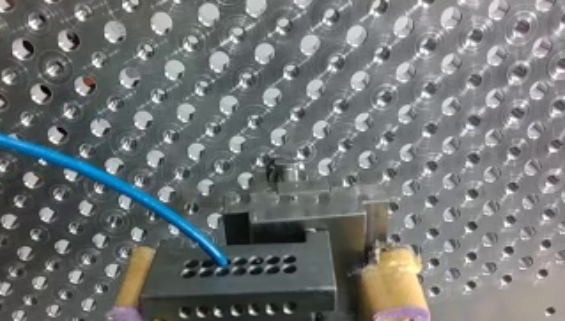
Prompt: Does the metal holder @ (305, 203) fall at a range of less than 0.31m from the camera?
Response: yep

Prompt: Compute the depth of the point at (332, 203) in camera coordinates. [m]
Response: 0.126m

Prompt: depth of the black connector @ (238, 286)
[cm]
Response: 10.7cm

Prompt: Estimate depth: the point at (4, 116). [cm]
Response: 23.7cm

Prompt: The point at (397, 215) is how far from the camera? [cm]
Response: 27.4cm

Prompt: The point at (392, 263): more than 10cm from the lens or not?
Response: yep

